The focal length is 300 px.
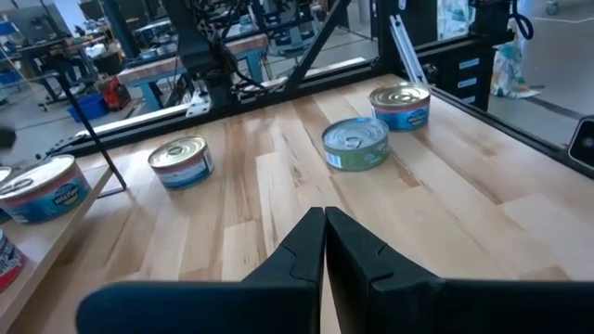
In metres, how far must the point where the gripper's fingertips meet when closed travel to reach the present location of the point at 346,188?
0.243

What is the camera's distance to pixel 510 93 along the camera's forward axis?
2.588m

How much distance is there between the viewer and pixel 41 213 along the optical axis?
1.081ft

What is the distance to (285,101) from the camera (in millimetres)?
638

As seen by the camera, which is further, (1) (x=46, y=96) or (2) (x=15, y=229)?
(1) (x=46, y=96)

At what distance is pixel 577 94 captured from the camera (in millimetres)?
2201

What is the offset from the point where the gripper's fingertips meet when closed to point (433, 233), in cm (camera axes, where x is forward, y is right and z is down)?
(15.9, 11.1, 3.8)

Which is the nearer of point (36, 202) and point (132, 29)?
point (36, 202)

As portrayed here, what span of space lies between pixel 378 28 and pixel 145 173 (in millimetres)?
520

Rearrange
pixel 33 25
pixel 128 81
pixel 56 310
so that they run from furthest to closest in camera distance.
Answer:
1. pixel 33 25
2. pixel 128 81
3. pixel 56 310

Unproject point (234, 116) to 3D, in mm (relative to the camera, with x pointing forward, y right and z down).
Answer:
(625, -134, -111)

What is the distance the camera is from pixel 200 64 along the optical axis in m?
0.552

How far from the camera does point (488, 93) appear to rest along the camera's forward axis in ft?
2.345

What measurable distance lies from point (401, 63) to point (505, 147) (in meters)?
0.346

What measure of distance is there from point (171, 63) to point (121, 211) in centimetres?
135.8

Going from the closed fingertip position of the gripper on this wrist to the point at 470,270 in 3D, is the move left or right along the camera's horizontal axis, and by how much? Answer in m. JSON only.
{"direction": "right", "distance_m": 0.123}

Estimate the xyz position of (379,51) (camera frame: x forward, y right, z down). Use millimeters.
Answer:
(627, 168, -248)

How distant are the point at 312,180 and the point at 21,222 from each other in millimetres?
334

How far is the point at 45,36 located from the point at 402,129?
18.122 ft

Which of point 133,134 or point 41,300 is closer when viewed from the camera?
point 41,300

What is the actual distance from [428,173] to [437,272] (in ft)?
0.445

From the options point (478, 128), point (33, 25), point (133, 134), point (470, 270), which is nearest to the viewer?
point (470, 270)

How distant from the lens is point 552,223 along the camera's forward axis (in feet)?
0.826

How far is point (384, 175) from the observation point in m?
0.353

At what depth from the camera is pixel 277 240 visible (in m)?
0.302

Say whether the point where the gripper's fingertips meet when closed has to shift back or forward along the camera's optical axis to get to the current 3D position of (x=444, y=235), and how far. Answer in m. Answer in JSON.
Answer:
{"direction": "forward", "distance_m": 0.155}

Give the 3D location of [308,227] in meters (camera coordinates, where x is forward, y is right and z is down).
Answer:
(0.086, 0.003, 0.016)
